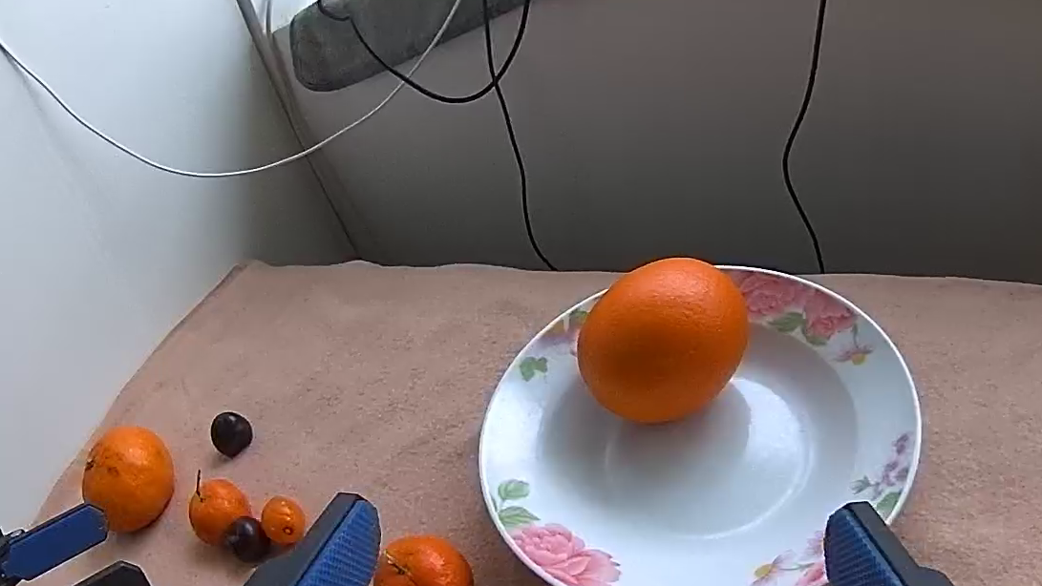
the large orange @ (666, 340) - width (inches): 3.0
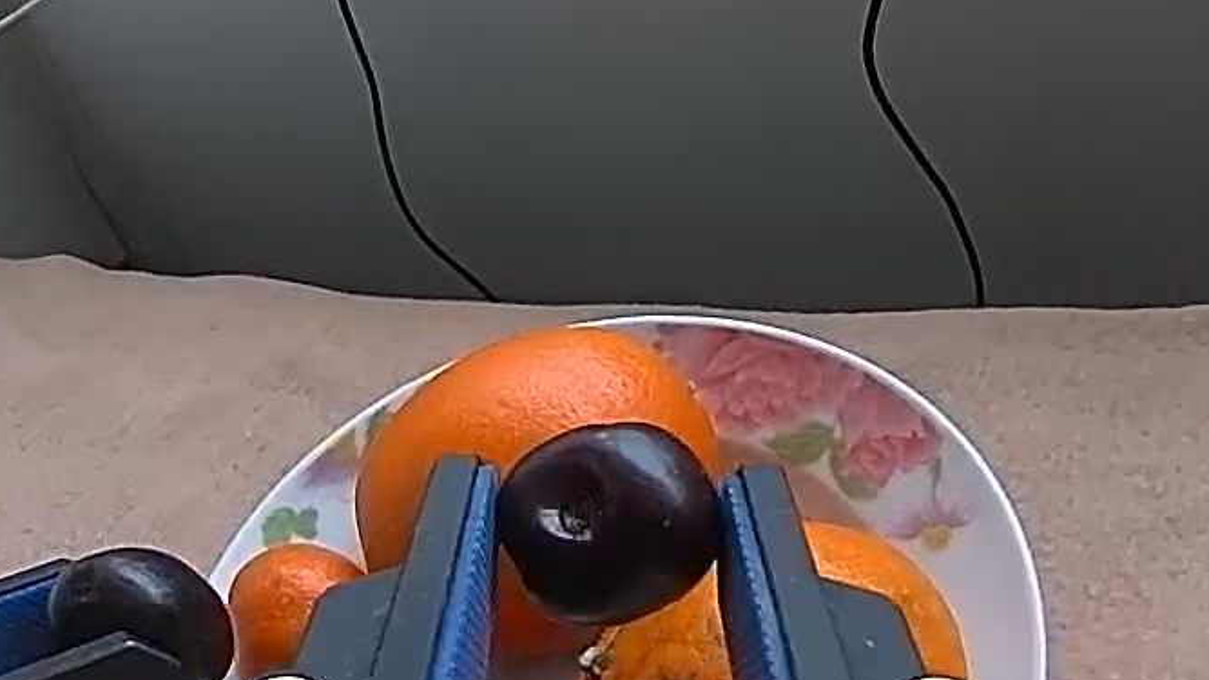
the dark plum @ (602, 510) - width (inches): 0.9
